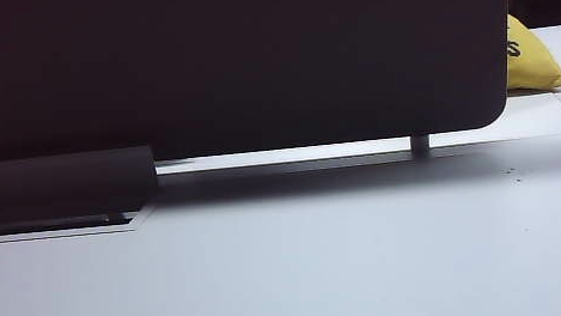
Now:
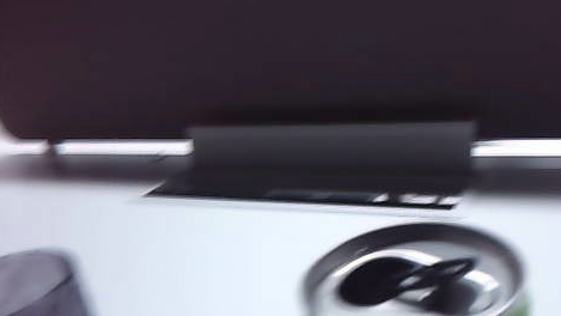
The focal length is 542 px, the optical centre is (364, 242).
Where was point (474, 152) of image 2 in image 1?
[158, 171]
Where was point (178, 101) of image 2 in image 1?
out of view
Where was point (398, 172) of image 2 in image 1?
[91, 196]
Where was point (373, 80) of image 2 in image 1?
[53, 115]
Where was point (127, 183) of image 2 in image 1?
out of view
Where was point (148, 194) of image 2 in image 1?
out of view
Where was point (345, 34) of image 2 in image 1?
[15, 75]
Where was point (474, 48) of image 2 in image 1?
[134, 83]
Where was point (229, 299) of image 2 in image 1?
out of view
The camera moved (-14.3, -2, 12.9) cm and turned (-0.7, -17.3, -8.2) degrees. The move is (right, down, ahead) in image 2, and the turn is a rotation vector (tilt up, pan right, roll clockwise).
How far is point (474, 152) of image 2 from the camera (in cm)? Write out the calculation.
Match in image 1: (158, 171)
Lens distortion: small
Corrected for the turn = (158, 171) rotated by (0.7, 17.3, 8.2) degrees = (342, 153)
Parallax in x = 342 - 474 = -132 px
Pixels from centre = 342 - 364 = -22 px
Depth = (focal length * move right - pixels from centre * move ahead) / parallax = (542 * (-14.3) - (-22) * 12.9) / (-132) = (-7750.6 - (-283.8)) / (-132) = -7466.8 / (-132) = 56.6 cm
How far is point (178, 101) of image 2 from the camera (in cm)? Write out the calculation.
Match in image 1: out of view, so can't triangulate
Depth: about 70.2 cm
